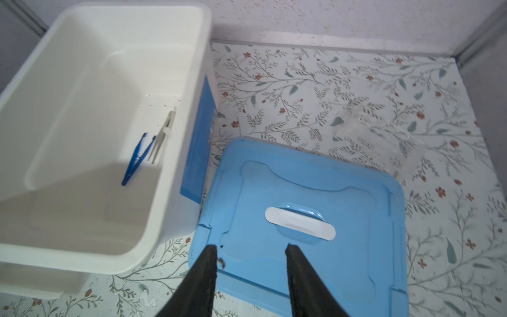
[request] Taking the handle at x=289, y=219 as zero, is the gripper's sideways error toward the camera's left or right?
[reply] left
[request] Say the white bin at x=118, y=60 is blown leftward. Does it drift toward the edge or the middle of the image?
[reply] the edge
